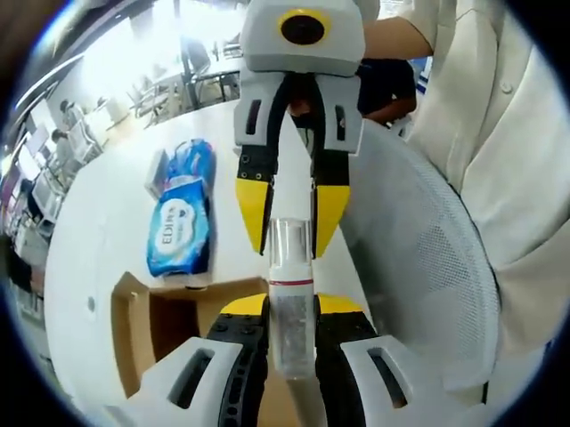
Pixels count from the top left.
Need the closer of the spot at 326,72 and the spot at 200,199 to the camera.
the spot at 326,72

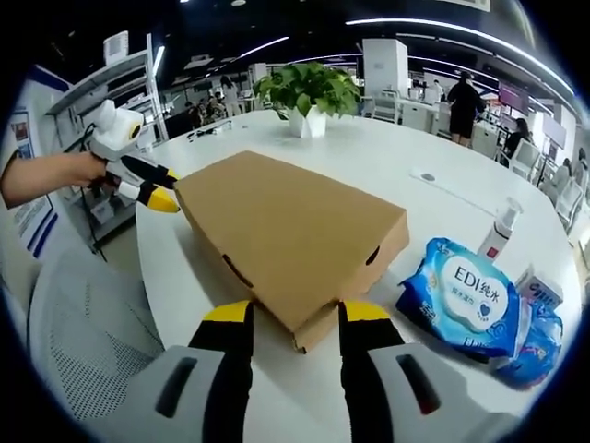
Need the closer of the spot at 205,149 and the spot at 160,135 to the camera.
the spot at 205,149

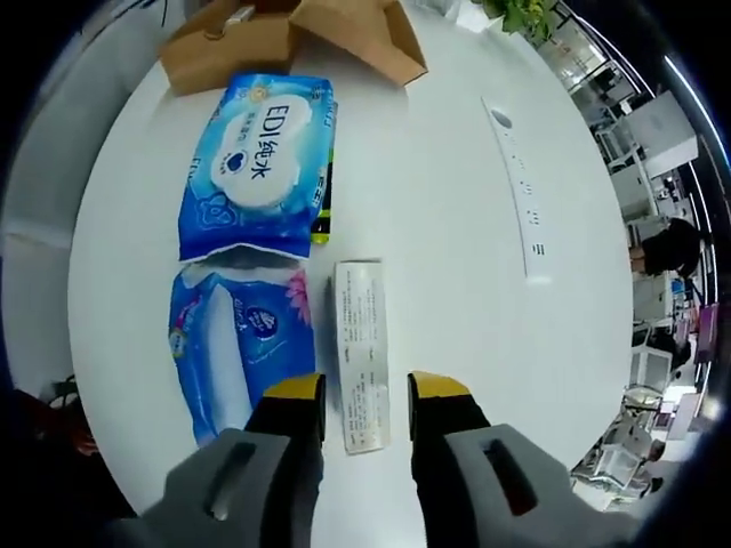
Need the closer of the spot at 475,247 and the spot at 391,315 to the camera.
the spot at 391,315

